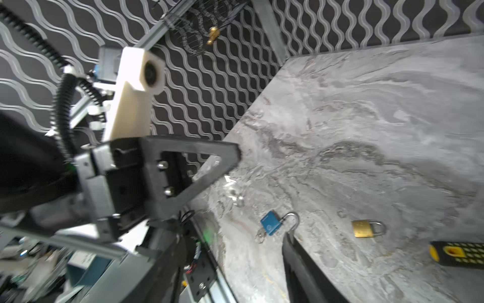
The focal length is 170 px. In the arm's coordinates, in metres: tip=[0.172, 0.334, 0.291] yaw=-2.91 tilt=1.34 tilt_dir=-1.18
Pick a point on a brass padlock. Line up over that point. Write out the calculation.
Brass padlock: at (362, 225)
Going straight down, the gripper lands: below the image
Offset right in the image ≈ 0.082 m
Offset up in the image ≈ 0.086 m
Image right, in the arm's axes = (cos(yaw), sin(yaw)) = (cos(-2.91), sin(-2.91)) = (-0.973, -0.230)
Image up, in the arm's axes = (-sin(yaw), cos(yaw)) = (0.230, -0.973)
Move = offset right × image right + offset up × image up = 0.082 × (-0.973, -0.230) + 0.086 × (0.230, -0.973) = (-0.060, -0.103) m
New position = tip + move = (0.172, 0.334) + (-0.060, -0.103) = (0.112, 0.231) m
Length of the move = √((-0.060)² + (-0.103)²) = 0.119 m
Lined up before the move (within 0.02 m)? 0.119 ≥ 0.02, so no
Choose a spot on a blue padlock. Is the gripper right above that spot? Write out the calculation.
Blue padlock: at (271, 222)
Going straight down, the gripper lands: below the image
Offset right in the image ≈ -0.073 m
Offset up in the image ≈ 0.129 m
Image right, in the arm's axes = (cos(yaw), sin(yaw)) = (cos(-2.91), sin(-2.91)) = (-0.973, -0.230)
Image up, in the arm's axes = (-sin(yaw), cos(yaw)) = (0.230, -0.973)
Move = offset right × image right + offset up × image up = -0.073 × (-0.973, -0.230) + 0.129 × (0.230, -0.973) = (0.101, -0.109) m
New position = tip + move = (0.172, 0.334) + (0.101, -0.109) = (0.273, 0.225) m
Length of the move = √(0.101² + (-0.109)²) = 0.149 m
Lined up (within 0.02 m)? 0.149 ≥ 0.02, so no
